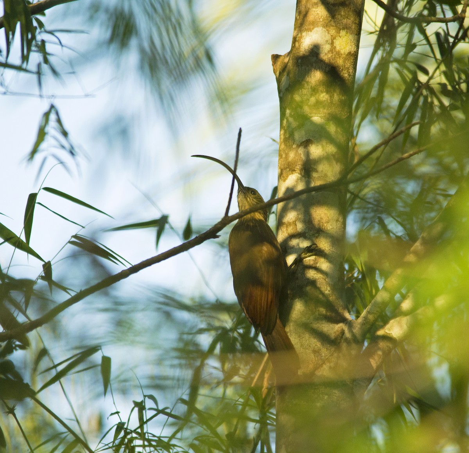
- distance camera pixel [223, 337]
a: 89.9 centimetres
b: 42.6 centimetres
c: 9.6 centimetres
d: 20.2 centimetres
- a
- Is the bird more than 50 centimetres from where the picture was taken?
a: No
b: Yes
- b
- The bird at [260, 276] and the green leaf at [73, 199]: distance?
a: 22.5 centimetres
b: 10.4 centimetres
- a
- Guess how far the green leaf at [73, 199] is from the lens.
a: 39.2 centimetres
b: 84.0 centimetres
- b
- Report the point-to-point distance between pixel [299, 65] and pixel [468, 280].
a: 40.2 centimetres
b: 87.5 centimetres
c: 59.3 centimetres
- a
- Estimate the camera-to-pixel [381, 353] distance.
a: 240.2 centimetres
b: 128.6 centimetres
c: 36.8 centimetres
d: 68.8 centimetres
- d
